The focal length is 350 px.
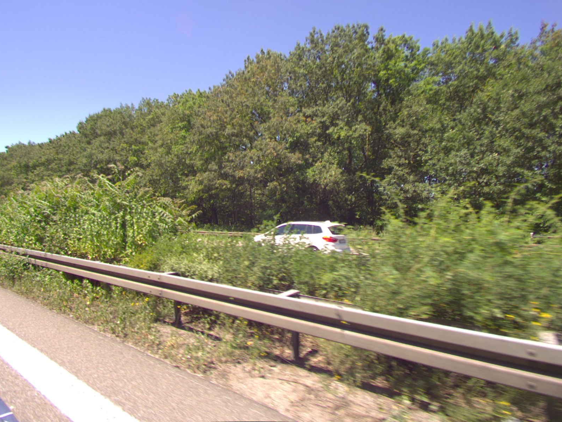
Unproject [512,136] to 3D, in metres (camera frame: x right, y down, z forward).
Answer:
(13.83, -4.34, 22.13)

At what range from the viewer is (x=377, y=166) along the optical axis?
115 ft

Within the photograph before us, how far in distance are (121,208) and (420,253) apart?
5811 mm

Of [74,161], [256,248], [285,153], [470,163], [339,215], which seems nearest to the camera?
[256,248]

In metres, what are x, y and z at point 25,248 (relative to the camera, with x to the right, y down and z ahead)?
(-5.84, 0.83, 7.62)

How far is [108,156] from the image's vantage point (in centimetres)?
4912

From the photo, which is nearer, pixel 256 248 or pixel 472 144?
pixel 256 248

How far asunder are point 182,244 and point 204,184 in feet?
104

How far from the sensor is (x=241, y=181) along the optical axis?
3766cm

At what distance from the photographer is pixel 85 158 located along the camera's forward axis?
51.3 meters

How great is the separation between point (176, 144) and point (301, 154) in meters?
22.6

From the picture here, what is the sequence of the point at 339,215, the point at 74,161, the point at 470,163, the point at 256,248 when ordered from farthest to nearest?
the point at 74,161 → the point at 339,215 → the point at 470,163 → the point at 256,248

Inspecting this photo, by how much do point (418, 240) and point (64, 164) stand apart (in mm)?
69127

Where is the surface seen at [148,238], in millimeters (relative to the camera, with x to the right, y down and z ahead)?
(-2410, 482, 6209)

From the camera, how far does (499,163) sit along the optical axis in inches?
892

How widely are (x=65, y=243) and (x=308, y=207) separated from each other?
27194 mm

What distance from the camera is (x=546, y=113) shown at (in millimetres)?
19820

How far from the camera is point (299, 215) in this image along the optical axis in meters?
32.1

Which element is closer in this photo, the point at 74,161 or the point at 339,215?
the point at 339,215

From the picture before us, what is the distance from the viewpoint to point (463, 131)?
2694 cm

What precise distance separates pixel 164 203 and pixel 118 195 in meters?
0.94

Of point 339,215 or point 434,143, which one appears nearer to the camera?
point 434,143

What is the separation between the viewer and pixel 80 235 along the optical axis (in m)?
6.18
